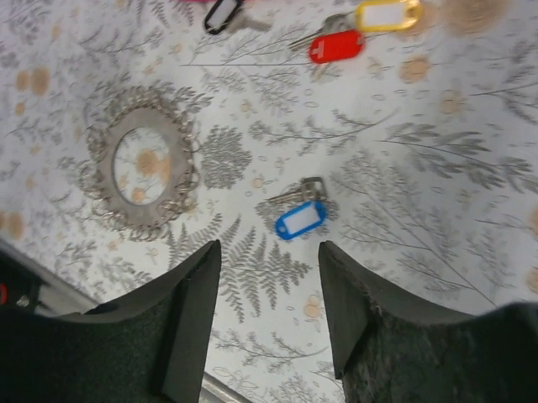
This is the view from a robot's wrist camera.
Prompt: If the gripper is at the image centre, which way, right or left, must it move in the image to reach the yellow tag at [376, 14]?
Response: right

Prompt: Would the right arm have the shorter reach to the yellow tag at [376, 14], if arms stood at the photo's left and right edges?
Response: yes

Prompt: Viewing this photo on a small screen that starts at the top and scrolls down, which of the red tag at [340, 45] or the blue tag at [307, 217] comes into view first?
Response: the red tag

